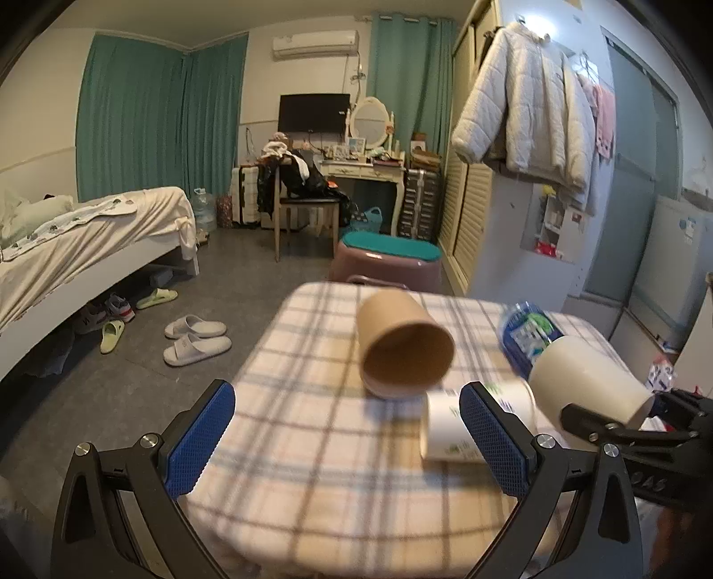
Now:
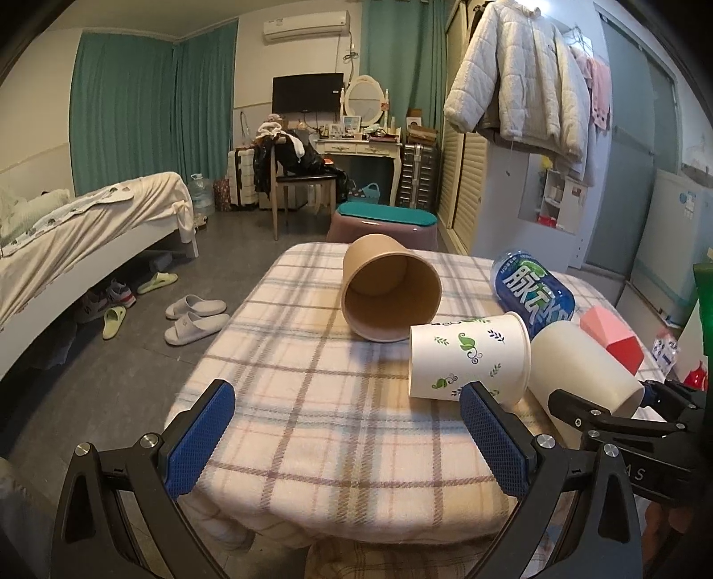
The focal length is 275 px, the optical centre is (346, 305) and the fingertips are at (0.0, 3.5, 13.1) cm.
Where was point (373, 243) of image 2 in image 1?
[390, 305]
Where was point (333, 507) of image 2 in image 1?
[354, 558]
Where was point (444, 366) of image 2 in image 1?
[457, 435]
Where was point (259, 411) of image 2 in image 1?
[279, 470]
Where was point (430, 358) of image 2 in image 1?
[446, 428]
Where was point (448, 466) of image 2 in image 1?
[455, 519]
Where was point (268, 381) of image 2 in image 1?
[286, 440]
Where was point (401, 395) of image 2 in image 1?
[414, 454]
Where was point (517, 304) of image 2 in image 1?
[523, 358]
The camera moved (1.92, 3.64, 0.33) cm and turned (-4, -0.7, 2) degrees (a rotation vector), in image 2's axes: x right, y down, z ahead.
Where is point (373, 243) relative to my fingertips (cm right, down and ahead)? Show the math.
Match in image 1: (390, 305)
Lens distortion: small
With the camera's turn undone = (390, 305) rotated by (4, 0.7, -2) degrees = (393, 284)
Disparity in y = 284 - 243 = 41 px
Pixels from centre = 284 - 305 = -21 px
Depth = (focal length × move down - pixels from centre × move ahead) / disparity = (275 × 3.64 - (-21) × 0.33) / 41 = (1001 - (-6.93)) / 41 = 1007.93 / 41 = 24.6 cm
Right of the camera = (x - centre x) × depth / focal length = (373 - 346) × 24.6 / 275 = 2.4 cm
Down from the camera = (y - centre y) × depth / focal length = (243 - 305) × 24.6 / 275 = -5.5 cm
From the fingertips = (right, down, depth) - fingertips = (2.4, -5.5, 24.6) - (0.0, 3.5, 13.1) = (2.4, -9.0, 11.5) cm
Between the fingers? no
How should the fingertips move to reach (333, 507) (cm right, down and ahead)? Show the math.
Match in image 1: (354, 558)
Lens distortion: too large to triangulate
Depth by eye ≈ 12.6 cm
Right of the camera ≈ -0.7 cm
Down from the camera ≈ 11.6 cm
From the fingertips = (right, down, depth) - fingertips = (-0.7, 11.6, 12.6) - (0.0, 3.5, 13.1) = (-0.7, 8.1, -0.5) cm
Between the fingers? no
